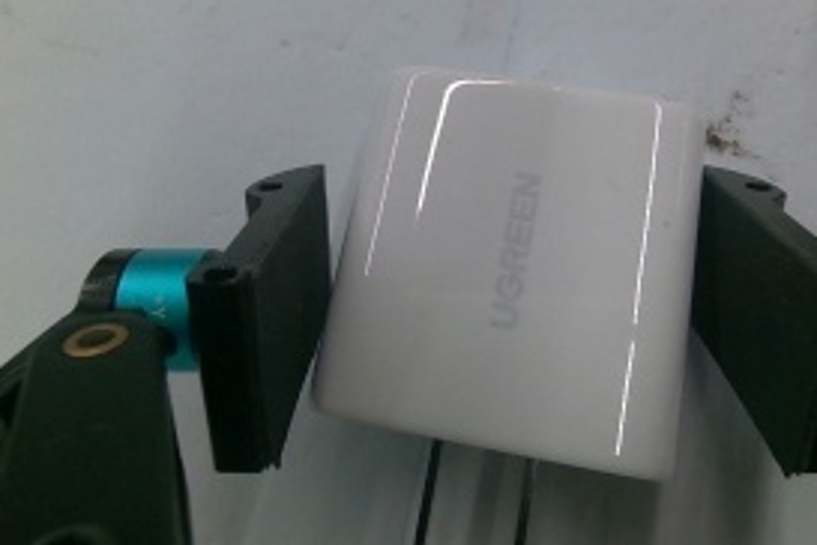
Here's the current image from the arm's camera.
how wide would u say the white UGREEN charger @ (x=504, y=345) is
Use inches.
Something like 1.8 in.
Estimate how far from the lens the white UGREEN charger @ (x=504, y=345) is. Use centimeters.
8.0 cm from the camera.
